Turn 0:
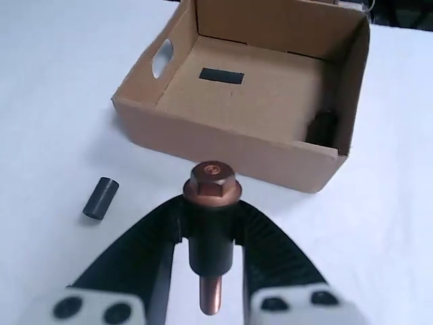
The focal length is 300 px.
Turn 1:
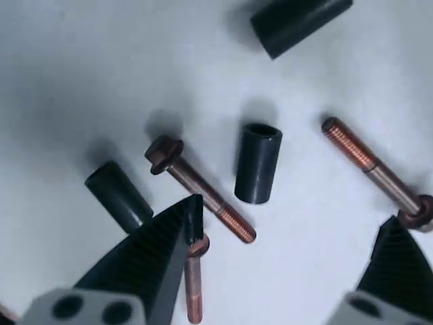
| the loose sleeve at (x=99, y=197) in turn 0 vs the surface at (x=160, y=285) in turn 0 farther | loose sleeve at (x=99, y=197) in turn 0 |
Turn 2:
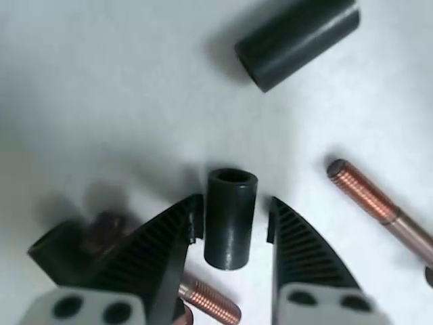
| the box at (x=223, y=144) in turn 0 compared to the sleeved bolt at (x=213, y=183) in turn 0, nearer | sleeved bolt |
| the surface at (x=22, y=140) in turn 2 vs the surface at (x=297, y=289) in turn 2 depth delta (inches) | 0.9 |
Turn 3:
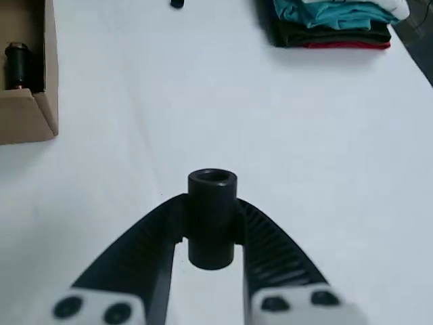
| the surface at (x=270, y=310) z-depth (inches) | 2.9 |
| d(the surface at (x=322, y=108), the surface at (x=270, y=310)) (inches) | 12.3 |
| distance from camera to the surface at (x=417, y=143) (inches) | 14.3 |
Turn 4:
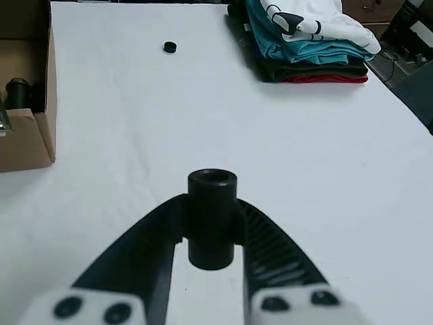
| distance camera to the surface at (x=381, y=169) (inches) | 13.9 |
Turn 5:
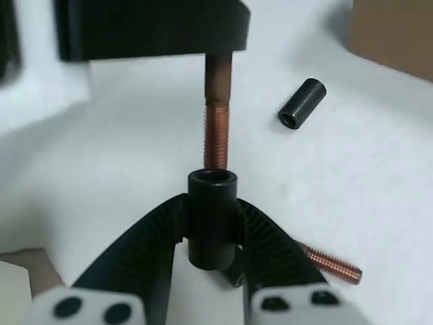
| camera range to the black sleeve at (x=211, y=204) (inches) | 4.8 |
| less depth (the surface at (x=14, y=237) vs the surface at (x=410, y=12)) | surface at (x=410, y=12) |
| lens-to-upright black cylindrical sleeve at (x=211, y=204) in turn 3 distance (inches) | 4.7 |
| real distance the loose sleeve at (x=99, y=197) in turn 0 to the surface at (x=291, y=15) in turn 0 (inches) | 10.8 |
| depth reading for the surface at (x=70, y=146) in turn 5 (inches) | 10.1 |
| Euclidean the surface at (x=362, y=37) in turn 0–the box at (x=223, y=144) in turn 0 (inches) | 7.4 |
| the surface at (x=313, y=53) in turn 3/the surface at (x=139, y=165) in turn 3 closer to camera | surface at (x=139, y=165) in turn 3 |
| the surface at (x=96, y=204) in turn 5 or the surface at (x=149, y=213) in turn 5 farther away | surface at (x=96, y=204) in turn 5 |
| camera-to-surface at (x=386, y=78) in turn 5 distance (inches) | 8.5 |
